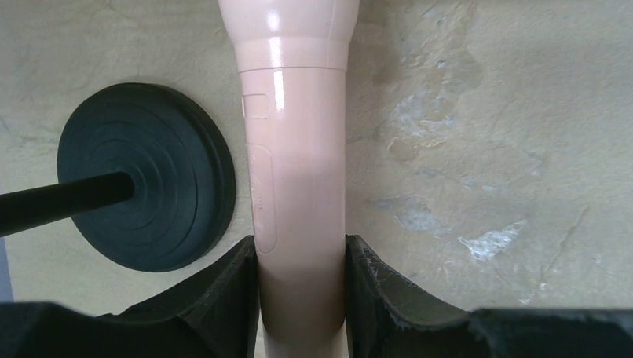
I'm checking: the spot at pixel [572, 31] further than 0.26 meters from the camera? No
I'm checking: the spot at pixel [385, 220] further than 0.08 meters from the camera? Yes
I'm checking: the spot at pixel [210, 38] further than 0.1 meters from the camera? Yes
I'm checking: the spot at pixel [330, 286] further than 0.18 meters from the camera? No
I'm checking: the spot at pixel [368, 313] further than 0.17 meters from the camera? No
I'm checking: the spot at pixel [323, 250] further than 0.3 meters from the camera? No
